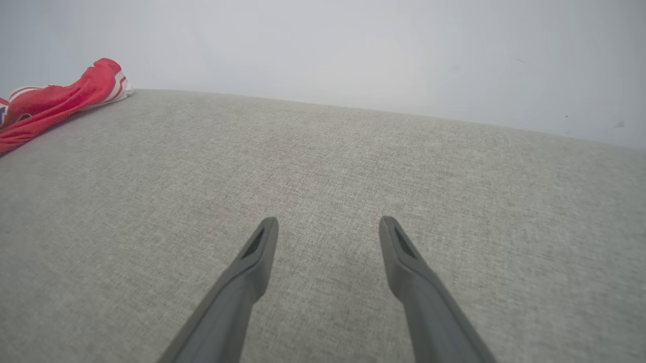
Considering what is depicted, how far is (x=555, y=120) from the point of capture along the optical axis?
343 mm

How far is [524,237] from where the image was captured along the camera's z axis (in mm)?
128

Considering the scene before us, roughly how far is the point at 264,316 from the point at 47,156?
285 mm

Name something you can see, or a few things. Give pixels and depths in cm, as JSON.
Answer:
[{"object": "pale wall", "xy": [353, 45], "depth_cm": 37.9}]

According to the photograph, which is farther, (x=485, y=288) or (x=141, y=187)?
(x=141, y=187)

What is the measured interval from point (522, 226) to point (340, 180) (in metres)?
0.104

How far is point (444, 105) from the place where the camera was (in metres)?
0.387

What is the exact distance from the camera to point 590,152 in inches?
7.34

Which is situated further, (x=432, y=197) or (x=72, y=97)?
(x=72, y=97)

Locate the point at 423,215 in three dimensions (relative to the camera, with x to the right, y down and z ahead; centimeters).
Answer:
(5.7, 1.9, 14.2)

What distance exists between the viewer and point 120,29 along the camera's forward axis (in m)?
0.527

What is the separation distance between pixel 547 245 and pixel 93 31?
87.6 cm

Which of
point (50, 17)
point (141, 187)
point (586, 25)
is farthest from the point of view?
point (50, 17)

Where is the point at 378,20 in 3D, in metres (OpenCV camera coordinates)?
(0.079, -0.222, 0.346)

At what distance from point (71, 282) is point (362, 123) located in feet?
0.747

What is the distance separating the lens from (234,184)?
0.173 m

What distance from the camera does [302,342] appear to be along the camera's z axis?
0.326ft

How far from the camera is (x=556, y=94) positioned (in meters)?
0.323
